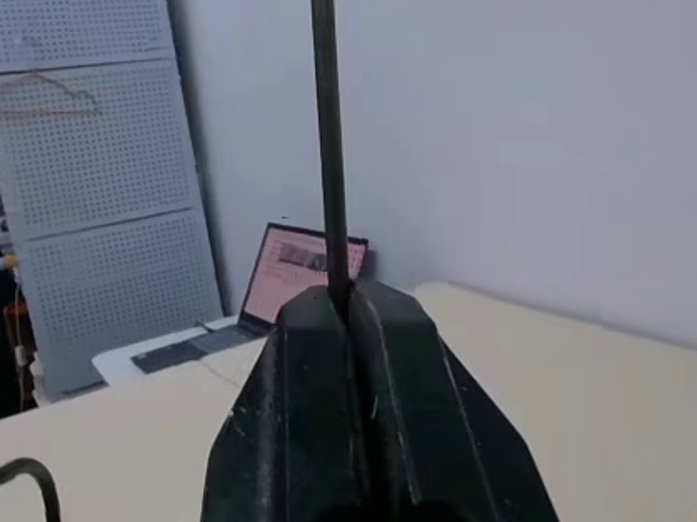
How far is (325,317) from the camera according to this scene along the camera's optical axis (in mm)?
83

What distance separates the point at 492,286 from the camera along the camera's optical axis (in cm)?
87.6

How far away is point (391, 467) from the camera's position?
65mm

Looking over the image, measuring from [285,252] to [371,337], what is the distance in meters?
1.141

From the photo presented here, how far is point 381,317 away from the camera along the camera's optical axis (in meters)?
0.081

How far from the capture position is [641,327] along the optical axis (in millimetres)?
725

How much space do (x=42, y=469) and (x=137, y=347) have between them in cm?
99.7

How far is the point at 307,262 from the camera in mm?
1152

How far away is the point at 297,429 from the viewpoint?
0.065 meters

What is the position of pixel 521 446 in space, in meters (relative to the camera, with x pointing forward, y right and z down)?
(0.069, 0.017, 0.019)

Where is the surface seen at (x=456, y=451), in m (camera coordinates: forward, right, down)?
(0.065, 0.010, 0.018)

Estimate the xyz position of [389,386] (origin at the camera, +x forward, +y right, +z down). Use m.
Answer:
(0.071, 0.004, 0.013)

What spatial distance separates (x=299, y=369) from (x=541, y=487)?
0.026 meters

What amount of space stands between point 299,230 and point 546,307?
51.1 cm

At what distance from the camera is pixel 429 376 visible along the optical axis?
2.86 inches

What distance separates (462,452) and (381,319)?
20 mm

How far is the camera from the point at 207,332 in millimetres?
1225
